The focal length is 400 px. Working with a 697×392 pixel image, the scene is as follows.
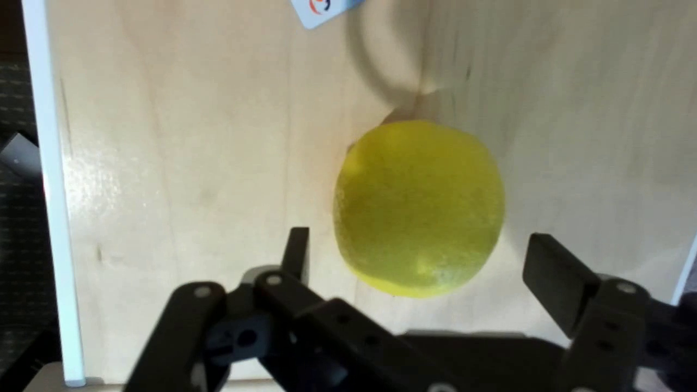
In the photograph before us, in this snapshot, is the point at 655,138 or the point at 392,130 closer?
the point at 392,130

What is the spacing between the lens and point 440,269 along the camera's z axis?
14.9cm

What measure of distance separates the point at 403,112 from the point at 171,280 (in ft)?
0.452

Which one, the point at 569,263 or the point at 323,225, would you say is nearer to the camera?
the point at 569,263

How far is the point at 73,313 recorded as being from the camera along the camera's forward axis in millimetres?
189

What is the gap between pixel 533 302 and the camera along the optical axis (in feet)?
0.783

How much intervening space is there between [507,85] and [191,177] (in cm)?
15.6

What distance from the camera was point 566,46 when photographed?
193 millimetres

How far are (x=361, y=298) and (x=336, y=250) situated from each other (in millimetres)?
33

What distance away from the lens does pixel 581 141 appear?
21.1 centimetres

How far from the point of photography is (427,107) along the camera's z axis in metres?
0.191

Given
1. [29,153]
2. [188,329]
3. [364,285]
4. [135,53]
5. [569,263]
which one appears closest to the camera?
[188,329]

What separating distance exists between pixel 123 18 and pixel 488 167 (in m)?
0.153

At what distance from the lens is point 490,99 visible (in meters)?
0.195

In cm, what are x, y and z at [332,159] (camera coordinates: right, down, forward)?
(-0.7, -1.8, 19.0)

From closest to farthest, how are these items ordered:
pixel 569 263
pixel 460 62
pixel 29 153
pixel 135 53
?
pixel 569 263 → pixel 135 53 → pixel 460 62 → pixel 29 153

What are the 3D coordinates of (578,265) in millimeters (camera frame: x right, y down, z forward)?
(75, 22, 131)

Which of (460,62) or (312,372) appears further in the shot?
(460,62)

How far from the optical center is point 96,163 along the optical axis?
17.1cm

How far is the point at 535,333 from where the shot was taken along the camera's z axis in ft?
0.808

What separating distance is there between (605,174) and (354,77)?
15.0 centimetres

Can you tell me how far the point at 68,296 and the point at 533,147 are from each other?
0.781ft

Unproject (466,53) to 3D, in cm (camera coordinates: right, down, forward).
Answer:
(5.5, -6.7, 18.6)
